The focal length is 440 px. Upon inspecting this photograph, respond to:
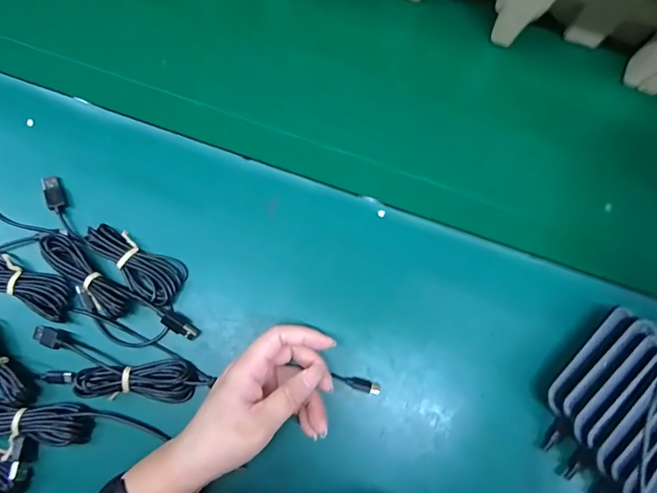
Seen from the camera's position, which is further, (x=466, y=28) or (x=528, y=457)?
(x=466, y=28)

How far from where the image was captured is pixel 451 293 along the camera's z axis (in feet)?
1.235

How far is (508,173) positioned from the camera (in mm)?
462

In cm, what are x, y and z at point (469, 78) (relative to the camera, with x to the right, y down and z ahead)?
(13.8, -16.5, 45.4)

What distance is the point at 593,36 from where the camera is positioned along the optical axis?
416 millimetres

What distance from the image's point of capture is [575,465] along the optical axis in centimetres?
34.9

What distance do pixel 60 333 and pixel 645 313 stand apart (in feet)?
1.542

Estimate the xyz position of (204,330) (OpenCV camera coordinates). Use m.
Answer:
(-0.105, 0.071, 0.366)

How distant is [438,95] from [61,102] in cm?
35.9

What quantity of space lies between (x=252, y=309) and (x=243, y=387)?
9.0cm

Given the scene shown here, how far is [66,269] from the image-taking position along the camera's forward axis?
36.1cm

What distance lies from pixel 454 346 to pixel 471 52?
0.284 m

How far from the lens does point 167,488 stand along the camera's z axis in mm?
282

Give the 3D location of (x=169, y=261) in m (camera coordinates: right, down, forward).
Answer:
(-0.136, 0.013, 0.370)

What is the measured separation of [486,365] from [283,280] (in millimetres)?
182

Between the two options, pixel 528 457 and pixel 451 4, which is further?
pixel 451 4

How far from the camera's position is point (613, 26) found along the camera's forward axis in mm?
402

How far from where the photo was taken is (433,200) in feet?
1.583

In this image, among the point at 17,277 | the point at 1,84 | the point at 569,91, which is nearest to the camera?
the point at 17,277

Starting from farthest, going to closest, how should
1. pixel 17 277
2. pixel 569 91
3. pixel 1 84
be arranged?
pixel 569 91 → pixel 1 84 → pixel 17 277

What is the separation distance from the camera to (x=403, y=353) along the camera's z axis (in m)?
0.369

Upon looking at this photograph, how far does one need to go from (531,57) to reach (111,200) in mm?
414

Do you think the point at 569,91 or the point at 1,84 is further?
the point at 569,91
